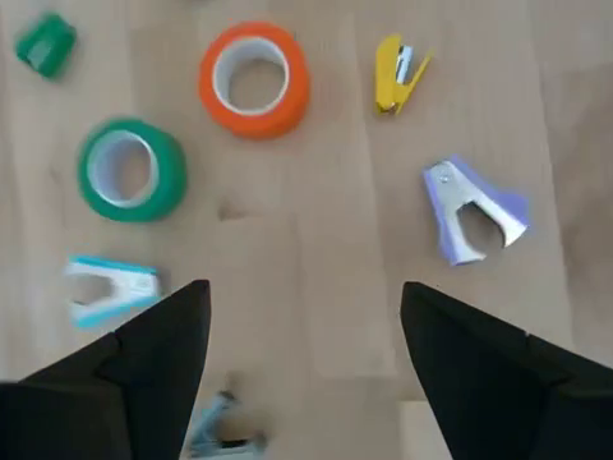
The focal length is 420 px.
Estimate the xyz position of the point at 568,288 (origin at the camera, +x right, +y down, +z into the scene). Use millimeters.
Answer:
(139, 31, 232)

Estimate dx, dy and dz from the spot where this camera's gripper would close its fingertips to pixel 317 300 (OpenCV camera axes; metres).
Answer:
(0.005, 0.023, 0.136)

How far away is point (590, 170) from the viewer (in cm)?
23.1

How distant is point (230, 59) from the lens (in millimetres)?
230

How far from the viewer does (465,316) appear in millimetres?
87

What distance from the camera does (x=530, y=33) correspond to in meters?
0.233

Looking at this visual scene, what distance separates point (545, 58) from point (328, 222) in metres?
0.146

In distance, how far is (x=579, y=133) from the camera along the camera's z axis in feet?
0.758

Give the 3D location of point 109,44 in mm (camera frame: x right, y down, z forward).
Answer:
(-129, -121, 259)

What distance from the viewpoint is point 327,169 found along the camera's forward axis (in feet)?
0.805

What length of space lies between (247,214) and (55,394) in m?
0.212

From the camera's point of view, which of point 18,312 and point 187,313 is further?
point 18,312

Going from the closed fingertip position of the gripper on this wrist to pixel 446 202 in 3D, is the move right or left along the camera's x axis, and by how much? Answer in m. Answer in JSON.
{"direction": "right", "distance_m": 0.071}

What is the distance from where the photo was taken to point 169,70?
255mm

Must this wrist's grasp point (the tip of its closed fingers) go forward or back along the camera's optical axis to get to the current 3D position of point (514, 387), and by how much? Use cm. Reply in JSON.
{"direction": "back", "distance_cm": 4.1}

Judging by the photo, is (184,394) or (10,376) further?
(10,376)

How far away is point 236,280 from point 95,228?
102 mm

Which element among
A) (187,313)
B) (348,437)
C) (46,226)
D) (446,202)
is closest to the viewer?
(187,313)

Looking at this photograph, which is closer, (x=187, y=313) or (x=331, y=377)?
(x=187, y=313)

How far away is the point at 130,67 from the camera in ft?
0.846

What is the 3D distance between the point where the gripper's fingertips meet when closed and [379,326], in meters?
0.144

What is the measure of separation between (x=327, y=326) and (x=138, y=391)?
0.629 ft

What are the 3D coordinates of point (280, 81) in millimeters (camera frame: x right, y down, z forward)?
(-16, -89, 248)

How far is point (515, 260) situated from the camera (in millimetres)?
235

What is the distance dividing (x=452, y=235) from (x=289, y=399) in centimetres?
13.3

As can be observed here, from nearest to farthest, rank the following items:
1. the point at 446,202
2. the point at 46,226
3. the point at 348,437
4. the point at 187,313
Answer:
the point at 187,313
the point at 446,202
the point at 348,437
the point at 46,226

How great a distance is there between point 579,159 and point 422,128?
0.082m
